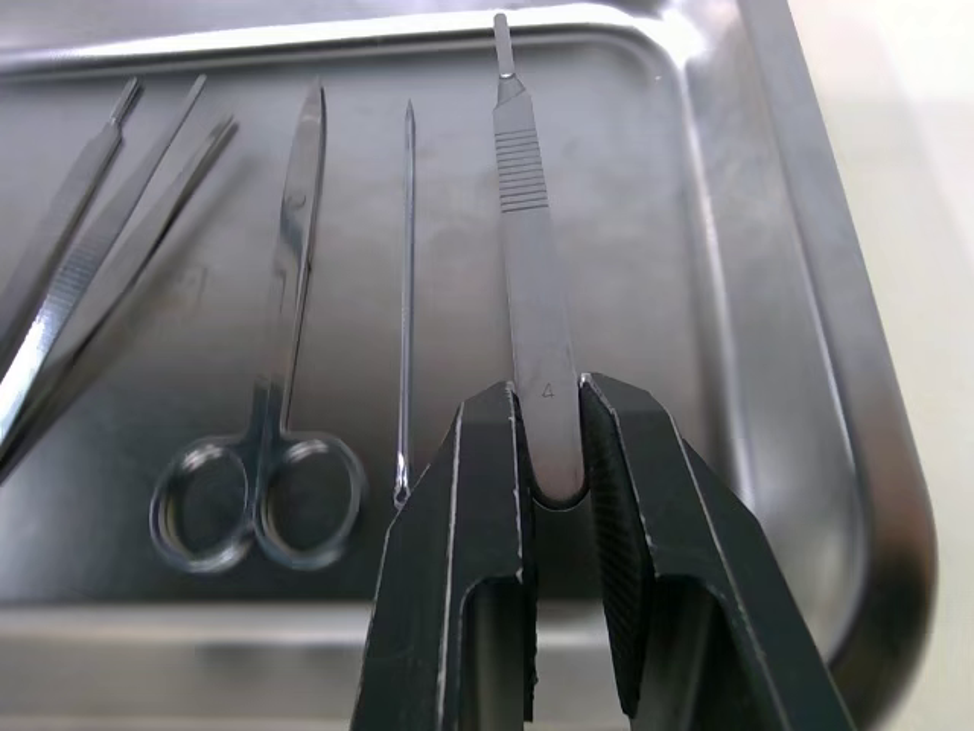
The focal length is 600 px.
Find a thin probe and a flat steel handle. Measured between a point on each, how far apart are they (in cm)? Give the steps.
Thin probe: pixel (407, 274), depth ≈ 13.5 cm
Flat steel handle: pixel (528, 229), depth ≈ 12.0 cm
Offset across the image ≈ 2.7 cm
Depth offset = 13.5 − 12.0 = 1.5 cm
Distance = √(offset across the image² + depth offset²) = √(2.7² + 1.5²) = 3.1 cm
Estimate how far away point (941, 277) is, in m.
0.124
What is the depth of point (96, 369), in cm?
13.2
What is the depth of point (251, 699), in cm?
9.8
